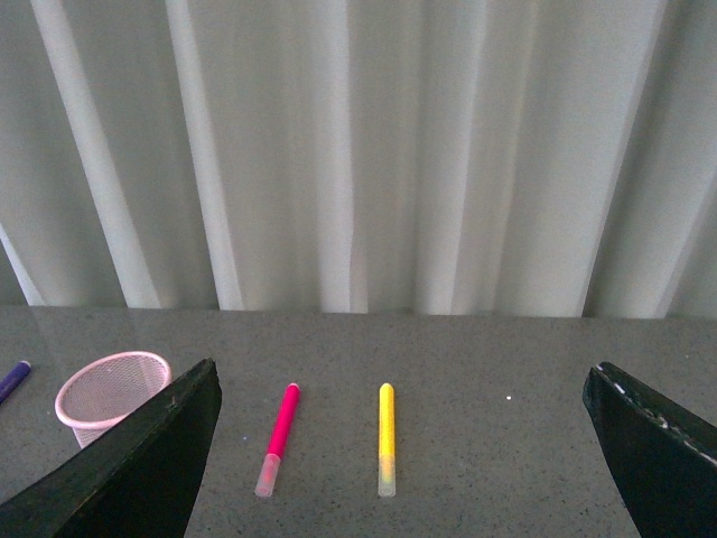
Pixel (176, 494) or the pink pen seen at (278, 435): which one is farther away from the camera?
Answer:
the pink pen seen at (278, 435)
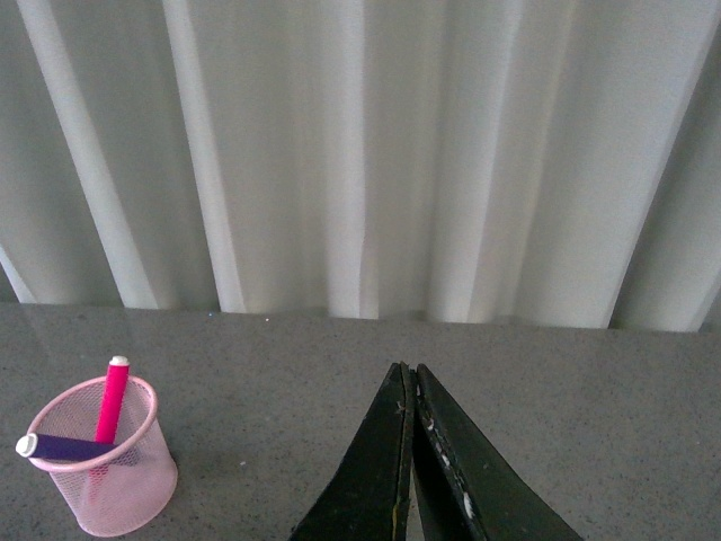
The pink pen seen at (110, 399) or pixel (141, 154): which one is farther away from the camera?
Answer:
pixel (141, 154)
